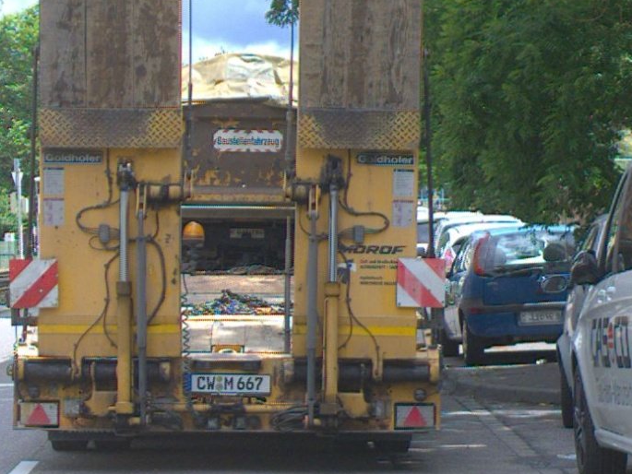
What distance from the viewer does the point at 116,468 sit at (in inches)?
749

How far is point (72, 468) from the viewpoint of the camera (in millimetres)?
18520

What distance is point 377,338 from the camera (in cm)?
1820

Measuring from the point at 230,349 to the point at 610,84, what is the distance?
7.35m

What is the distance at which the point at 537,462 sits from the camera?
19889mm

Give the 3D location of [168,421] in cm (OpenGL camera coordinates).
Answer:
(-85, -106, -1816)

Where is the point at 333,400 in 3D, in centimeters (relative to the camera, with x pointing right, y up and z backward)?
(10, -94, -1832)

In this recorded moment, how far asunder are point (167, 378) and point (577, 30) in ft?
26.3

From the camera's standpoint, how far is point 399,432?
724 inches

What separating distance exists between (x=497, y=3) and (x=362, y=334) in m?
8.87

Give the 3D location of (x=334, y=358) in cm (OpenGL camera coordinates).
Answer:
(11, -69, -1825)

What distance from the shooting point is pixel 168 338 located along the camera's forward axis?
59.0ft

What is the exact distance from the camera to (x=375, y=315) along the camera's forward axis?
1823 centimetres

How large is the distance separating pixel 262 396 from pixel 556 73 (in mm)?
7799

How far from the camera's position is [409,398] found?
1837cm

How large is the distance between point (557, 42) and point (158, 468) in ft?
25.0

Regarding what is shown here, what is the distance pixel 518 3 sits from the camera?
86.8 feet

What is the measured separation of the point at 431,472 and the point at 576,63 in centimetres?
682
